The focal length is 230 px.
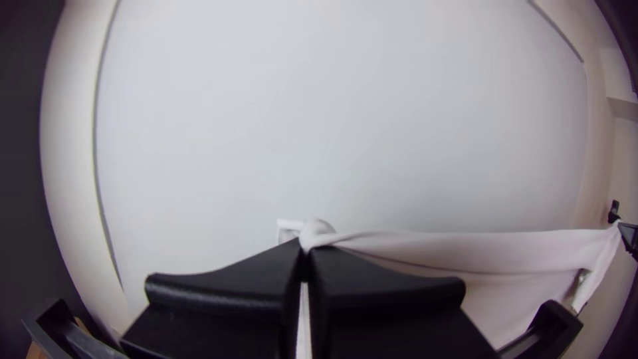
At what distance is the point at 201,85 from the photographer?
365mm

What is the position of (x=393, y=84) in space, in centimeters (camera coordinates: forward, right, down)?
(32.5, 14.3, -15.6)

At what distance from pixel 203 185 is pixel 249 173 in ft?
0.321

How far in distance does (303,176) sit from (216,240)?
211 millimetres

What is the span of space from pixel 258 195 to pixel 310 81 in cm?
20.6

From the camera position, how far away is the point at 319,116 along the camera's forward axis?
0.350 metres

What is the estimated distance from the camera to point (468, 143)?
32.2 cm

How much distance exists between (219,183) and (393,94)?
0.331 m

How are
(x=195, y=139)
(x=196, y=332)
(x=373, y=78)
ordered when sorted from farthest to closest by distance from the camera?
(x=195, y=139), (x=373, y=78), (x=196, y=332)

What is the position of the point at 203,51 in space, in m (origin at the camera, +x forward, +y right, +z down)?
(0.354, -0.192, -0.248)

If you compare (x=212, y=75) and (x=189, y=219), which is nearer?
(x=212, y=75)

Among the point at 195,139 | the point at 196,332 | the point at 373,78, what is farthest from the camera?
the point at 195,139

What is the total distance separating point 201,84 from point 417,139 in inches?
15.22

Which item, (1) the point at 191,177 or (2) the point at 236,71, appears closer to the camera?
(2) the point at 236,71

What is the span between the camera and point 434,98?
318 mm

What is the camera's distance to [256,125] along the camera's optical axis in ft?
1.199

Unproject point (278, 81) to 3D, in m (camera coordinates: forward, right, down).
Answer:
(0.349, -0.042, -0.164)

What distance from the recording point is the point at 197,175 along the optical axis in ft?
1.294

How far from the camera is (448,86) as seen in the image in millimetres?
311

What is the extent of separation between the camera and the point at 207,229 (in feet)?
1.348

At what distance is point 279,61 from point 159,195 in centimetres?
35.6

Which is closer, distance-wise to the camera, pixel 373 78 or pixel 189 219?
pixel 373 78

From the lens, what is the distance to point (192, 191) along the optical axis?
0.401 meters
